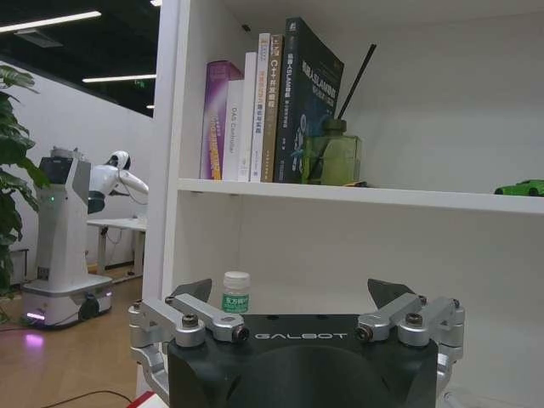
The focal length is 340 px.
Question: What distance separates pixel (320, 25) from pixel (422, 169)? I need it in centimetres. Roughly is fine.
Answer: 34 cm

Question: What distance separates pixel (31, 184) from the small white bottle at pixel (235, 291)? I need it in centimetres. Roughly is fine.
Answer: 352 cm

Question: What distance separates pixel (229, 185) from pixel (495, 63)? I need it in centimetres. Roughly is fine.
Answer: 51 cm

Question: What distance separates pixel (74, 310) from pixel (74, 349)? I need it in centimetres. Roughly is fine.
Answer: 44 cm

Question: Guess how far the small white bottle at pixel (235, 291) is from the lens. I need it in centimetres. Roughly is fine.
Answer: 51 cm

Question: Okay, how far behind pixel (495, 63) does pixel (74, 310) sit? I need it in centimetres. Roughly is fine.
Answer: 196 cm

